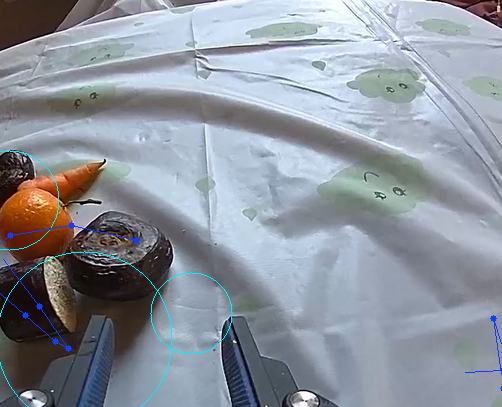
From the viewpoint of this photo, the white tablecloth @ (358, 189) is 0.206m away.
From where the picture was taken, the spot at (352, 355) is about 0.143m away.
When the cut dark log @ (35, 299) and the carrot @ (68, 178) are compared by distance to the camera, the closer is the cut dark log.
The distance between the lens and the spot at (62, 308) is 0.142m.
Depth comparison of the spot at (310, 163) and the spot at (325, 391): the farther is the spot at (310, 163).
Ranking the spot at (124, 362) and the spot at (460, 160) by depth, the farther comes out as the spot at (460, 160).
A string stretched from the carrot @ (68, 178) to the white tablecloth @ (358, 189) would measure 0.166m.
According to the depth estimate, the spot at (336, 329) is 0.152m from the camera.
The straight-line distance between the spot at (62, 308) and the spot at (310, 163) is 0.152m.
